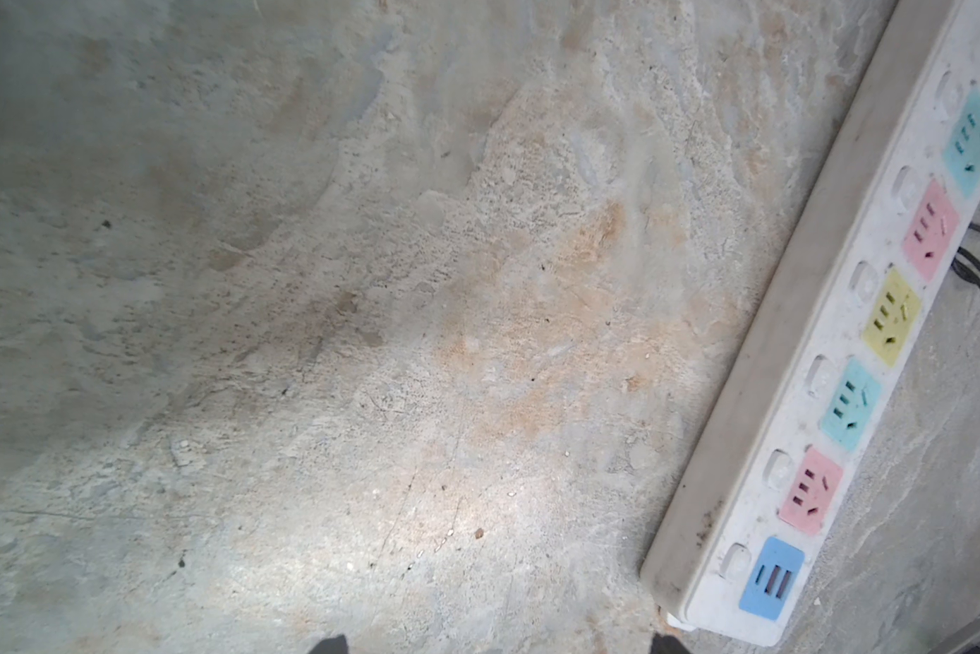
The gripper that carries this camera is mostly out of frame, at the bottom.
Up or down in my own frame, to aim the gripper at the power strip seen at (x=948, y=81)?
Up.

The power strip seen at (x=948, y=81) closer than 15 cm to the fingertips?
No.

